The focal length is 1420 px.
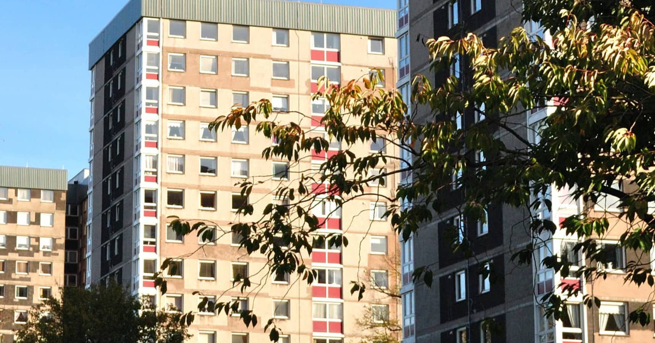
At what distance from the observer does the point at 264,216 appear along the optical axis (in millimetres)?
19347

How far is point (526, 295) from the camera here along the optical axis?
62.5 metres

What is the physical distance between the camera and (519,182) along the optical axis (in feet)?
56.6

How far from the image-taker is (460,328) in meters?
66.9

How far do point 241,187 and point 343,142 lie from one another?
7.62 ft

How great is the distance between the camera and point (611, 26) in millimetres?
16750

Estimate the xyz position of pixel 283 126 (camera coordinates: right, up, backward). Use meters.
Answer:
(-0.56, 0.57, -17.98)

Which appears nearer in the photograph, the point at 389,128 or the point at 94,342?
the point at 389,128

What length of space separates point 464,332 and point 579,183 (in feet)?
164

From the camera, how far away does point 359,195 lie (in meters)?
19.9

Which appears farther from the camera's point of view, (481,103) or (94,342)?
(94,342)

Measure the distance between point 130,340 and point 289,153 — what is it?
46.7 m

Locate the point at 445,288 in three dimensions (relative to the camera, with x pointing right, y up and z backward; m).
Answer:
(5.53, -5.54, -68.86)

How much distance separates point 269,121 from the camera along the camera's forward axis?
1732 cm

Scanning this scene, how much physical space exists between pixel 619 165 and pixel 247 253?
4.57 meters

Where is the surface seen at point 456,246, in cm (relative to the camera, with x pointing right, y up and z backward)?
(162, -95, -1846)

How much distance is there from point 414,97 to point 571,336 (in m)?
42.6

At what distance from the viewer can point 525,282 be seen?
6234 cm

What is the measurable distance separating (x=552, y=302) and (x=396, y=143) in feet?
13.6

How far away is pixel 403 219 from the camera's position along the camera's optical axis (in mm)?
18227

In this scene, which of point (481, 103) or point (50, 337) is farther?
point (50, 337)
